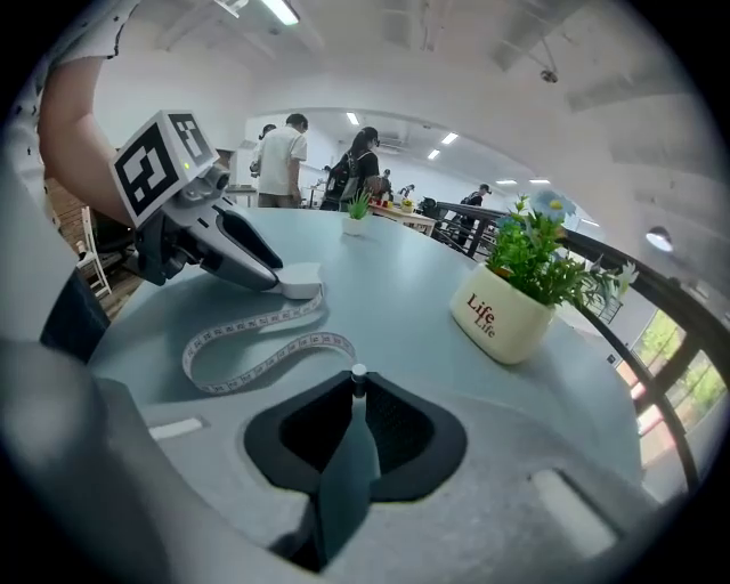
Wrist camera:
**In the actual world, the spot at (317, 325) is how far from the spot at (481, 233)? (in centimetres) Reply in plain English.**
Straight line: 148.8cm.

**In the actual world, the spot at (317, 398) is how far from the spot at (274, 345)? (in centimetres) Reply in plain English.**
Straight line: 8.1cm.

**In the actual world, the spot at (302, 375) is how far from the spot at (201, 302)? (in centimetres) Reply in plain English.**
Straight line: 14.7cm.

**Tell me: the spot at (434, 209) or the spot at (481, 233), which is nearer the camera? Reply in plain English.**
It's the spot at (481, 233).

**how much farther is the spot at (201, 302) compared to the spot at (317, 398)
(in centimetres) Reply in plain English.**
The spot at (201, 302) sits 7.9cm further back.

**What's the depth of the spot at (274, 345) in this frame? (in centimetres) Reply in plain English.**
13.3cm, roughly.

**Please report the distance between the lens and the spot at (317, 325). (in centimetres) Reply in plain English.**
Close to 16.3cm.

